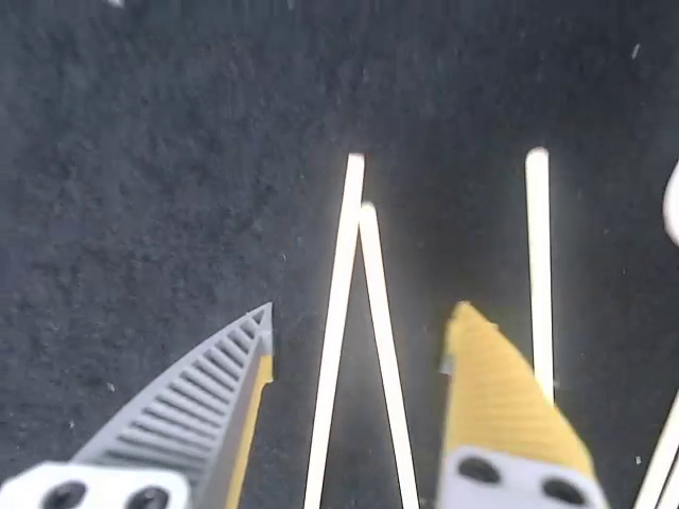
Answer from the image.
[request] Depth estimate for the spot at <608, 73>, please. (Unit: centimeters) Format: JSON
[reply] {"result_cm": 12.2}
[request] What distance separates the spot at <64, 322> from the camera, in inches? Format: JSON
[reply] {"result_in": 5.9}
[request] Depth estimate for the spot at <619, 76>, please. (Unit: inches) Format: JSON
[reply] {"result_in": 4.8}
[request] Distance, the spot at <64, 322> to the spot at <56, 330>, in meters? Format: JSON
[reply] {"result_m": 0.004}
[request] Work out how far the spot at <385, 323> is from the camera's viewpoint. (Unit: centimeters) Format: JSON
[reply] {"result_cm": 14.9}
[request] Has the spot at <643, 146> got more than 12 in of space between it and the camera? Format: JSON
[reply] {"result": false}
